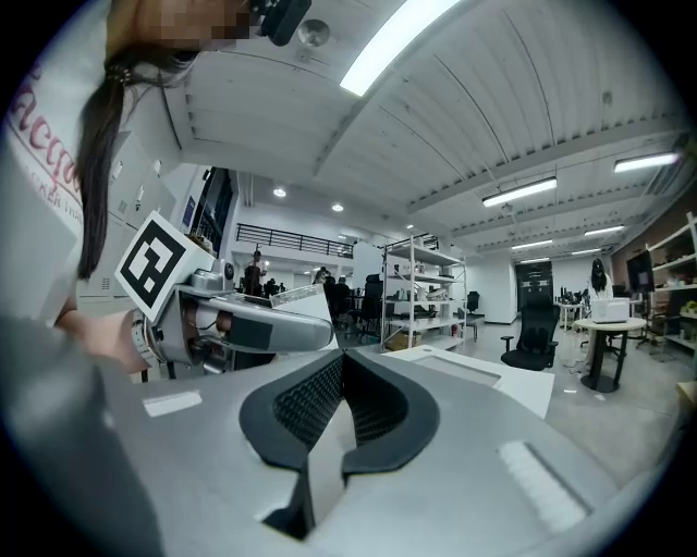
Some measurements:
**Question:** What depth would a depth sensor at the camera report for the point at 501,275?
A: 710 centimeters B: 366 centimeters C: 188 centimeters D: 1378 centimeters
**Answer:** B

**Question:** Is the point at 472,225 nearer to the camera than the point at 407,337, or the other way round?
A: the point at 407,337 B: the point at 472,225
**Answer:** A

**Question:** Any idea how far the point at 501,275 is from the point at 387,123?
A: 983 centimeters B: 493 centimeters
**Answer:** B

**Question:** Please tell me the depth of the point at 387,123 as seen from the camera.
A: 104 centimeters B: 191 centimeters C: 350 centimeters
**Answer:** A

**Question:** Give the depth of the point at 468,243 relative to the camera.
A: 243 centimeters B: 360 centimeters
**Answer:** B

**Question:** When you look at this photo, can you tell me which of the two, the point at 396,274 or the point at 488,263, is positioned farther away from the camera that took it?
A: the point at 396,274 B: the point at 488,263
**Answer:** B

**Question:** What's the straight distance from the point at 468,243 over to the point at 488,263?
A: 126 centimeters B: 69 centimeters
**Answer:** A

